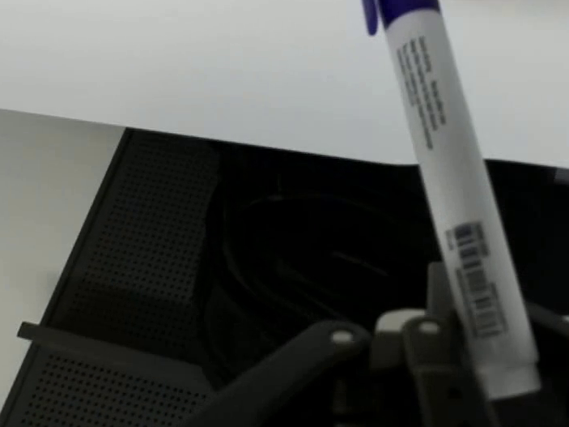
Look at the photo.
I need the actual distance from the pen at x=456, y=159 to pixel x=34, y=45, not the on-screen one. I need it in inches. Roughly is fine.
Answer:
16
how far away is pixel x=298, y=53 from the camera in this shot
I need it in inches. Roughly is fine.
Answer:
15
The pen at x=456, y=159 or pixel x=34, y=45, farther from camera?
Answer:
pixel x=34, y=45
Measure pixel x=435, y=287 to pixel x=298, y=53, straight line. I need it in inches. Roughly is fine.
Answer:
10
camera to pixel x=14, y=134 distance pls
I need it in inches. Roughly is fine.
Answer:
37
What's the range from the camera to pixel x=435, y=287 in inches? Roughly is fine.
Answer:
6
